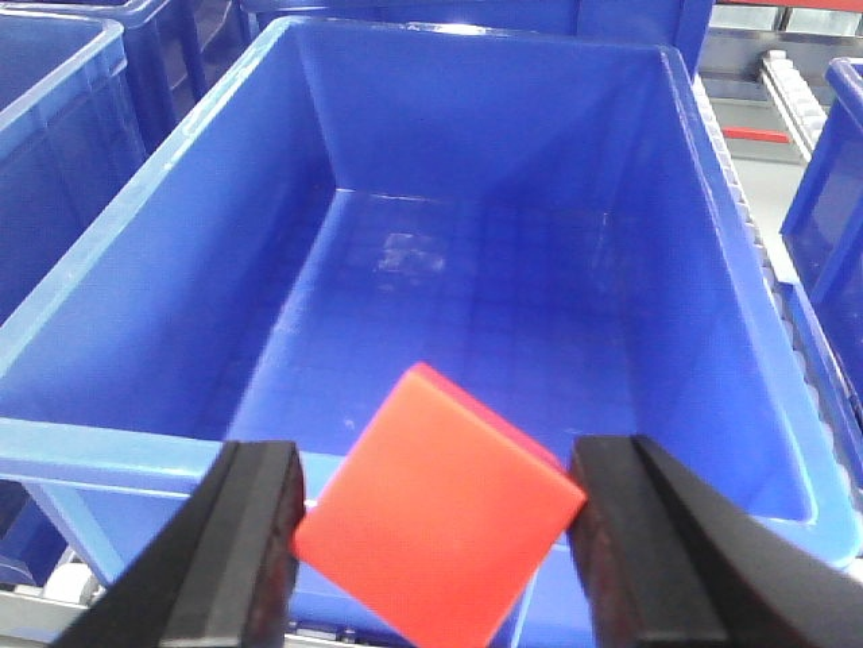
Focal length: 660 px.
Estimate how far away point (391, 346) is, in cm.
53.0
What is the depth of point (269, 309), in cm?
55.5
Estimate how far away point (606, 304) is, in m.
0.575
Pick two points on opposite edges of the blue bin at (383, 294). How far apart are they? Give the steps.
Physical size ≈ 35.9 cm
Endpoints: (25, 302), (764, 287)
Size in the image = √((764 - 25)² + (302 - 287)²) = 739 px
